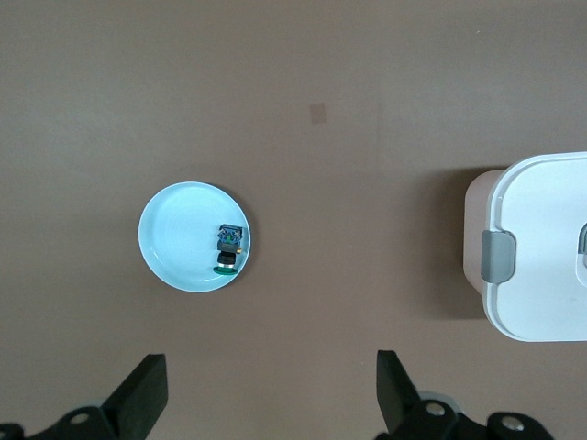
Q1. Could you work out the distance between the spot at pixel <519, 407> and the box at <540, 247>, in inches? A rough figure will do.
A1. Estimated: 15 in.

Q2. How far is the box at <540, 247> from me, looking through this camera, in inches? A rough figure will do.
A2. The depth is 17 in.

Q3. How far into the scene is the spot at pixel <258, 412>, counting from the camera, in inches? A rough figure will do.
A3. It's about 26 in away.

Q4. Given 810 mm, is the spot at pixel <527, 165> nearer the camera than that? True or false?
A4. True.

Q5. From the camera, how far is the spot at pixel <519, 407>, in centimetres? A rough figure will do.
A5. It's 63 cm away.

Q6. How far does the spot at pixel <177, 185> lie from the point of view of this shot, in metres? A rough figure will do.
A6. Around 0.56 m.

